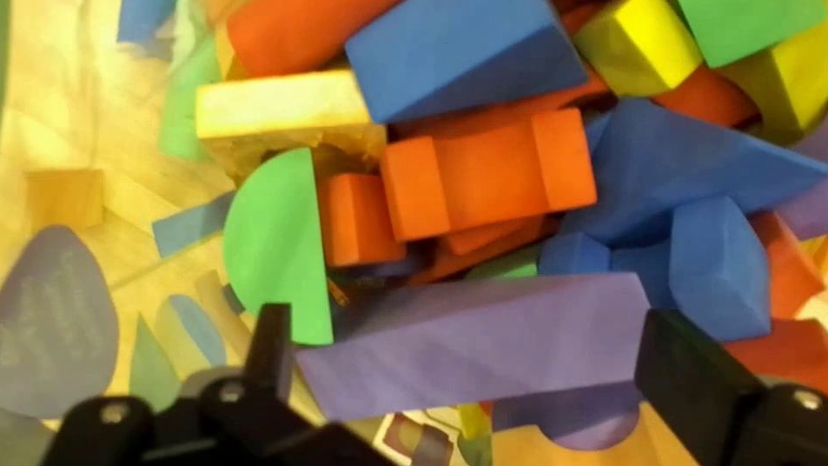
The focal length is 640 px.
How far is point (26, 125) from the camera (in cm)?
43.9
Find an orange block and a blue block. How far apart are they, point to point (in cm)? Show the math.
Orange block: at (796, 277), depth ≈ 23.3 cm
Blue block: at (467, 47), depth ≈ 22.6 cm
Difference in the image plane ≈ 14.6 cm
Depth difference = 23.3 - 22.6 = 0.7 cm
Straight-line distance = sqrt(difference in the image plane^2 + depth difference^2) = sqrt(14.6^2 + 0.7^2) = 14.6 cm
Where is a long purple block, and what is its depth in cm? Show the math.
Pixel: (460, 342)
Opposite edges: (465, 281), (482, 400)
Size in pixels = sqrt((482 - 465)^2 + (400 - 281)^2) = 120 px
Physical size ≈ 5.1 cm
Distance from the camera = focal length * physical size / size in pixels = 640 * 5.1 / 120 = 27.2 cm
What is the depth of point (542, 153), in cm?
24.0
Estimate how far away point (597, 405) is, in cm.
25.3
